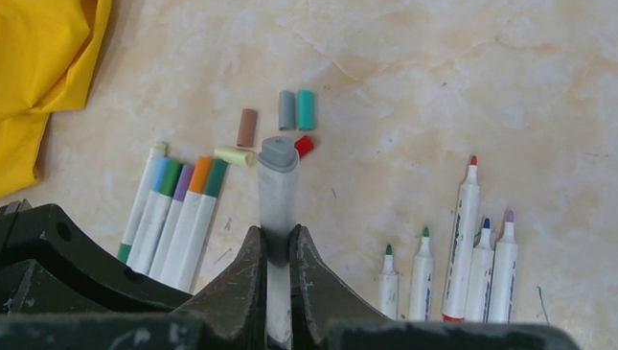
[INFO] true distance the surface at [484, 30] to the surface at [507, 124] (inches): 2.8
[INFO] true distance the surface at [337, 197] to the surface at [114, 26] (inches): 11.4
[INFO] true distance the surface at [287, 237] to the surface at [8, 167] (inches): 15.7
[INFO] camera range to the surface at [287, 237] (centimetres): 13.1
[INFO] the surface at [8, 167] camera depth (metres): 0.398
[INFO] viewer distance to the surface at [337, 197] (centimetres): 31.0
